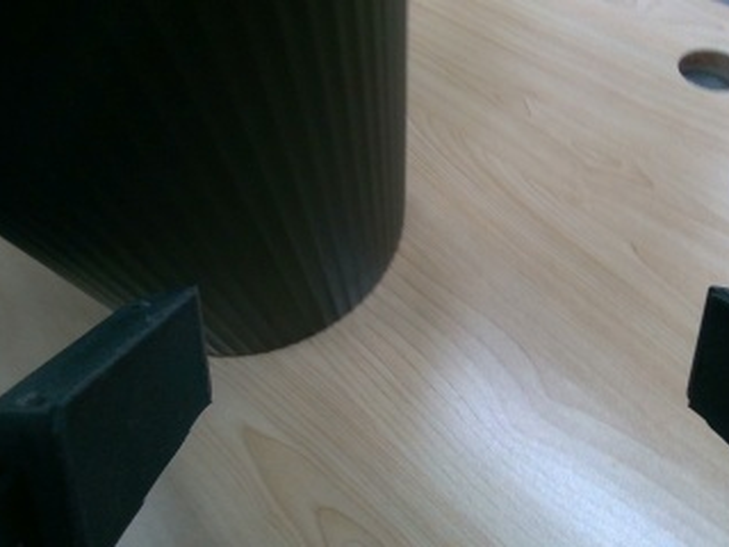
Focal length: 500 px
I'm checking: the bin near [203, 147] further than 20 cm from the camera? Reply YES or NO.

NO

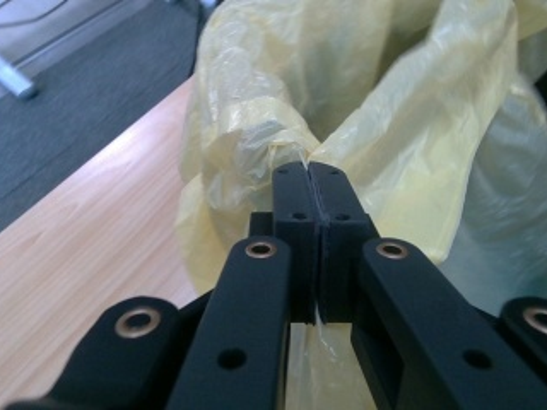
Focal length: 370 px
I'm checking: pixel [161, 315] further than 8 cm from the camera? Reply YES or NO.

NO

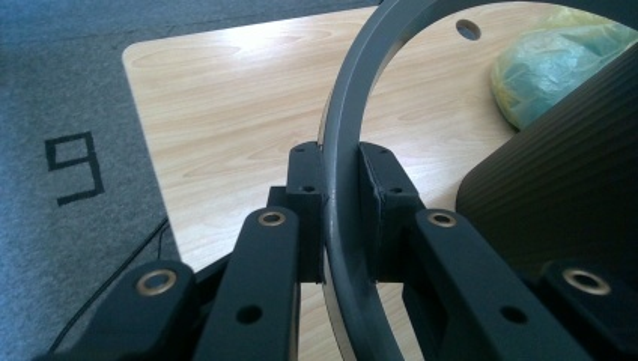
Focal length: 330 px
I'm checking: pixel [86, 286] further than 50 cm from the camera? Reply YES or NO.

YES

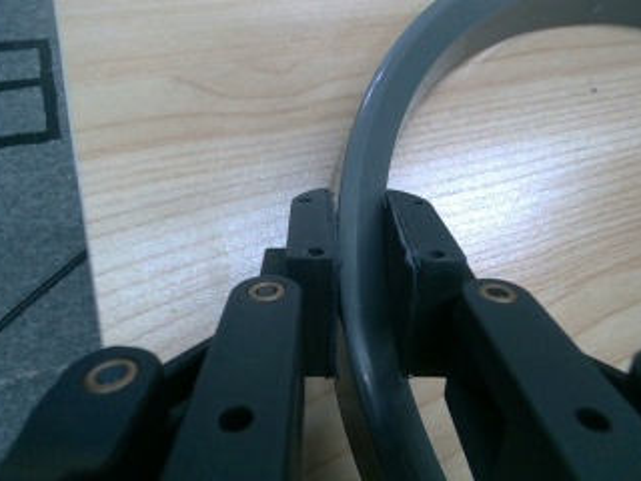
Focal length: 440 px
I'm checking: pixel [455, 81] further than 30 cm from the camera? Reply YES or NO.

NO

